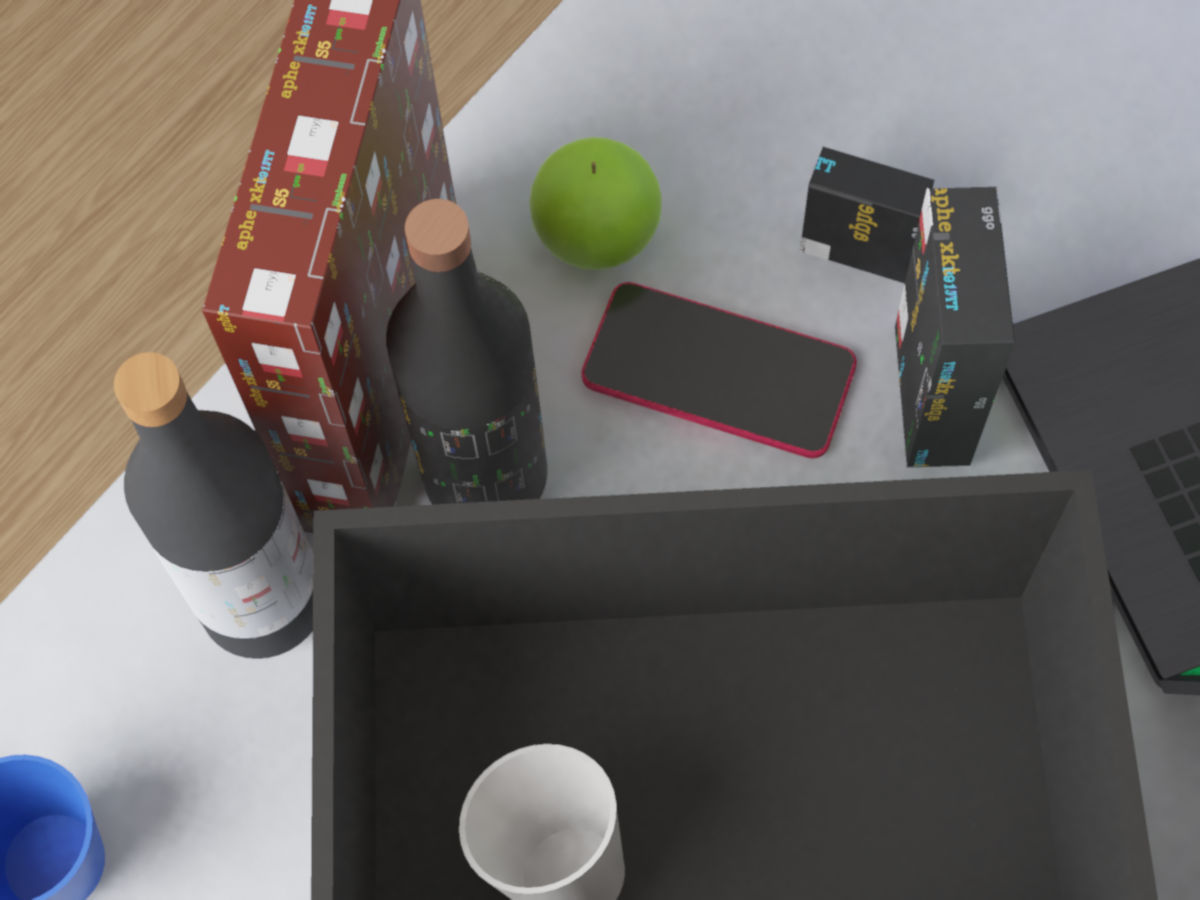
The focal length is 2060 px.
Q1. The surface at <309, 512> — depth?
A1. Approximately 120.2 centimetres.

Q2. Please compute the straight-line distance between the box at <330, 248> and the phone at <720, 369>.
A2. Approximately 35.0 centimetres.

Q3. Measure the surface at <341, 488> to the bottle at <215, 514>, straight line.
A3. Approximately 14.0 centimetres.

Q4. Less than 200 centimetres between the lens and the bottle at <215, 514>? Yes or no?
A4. Yes.

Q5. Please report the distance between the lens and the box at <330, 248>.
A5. Approximately 98.1 centimetres.

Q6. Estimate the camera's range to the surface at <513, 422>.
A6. Approximately 111.4 centimetres.

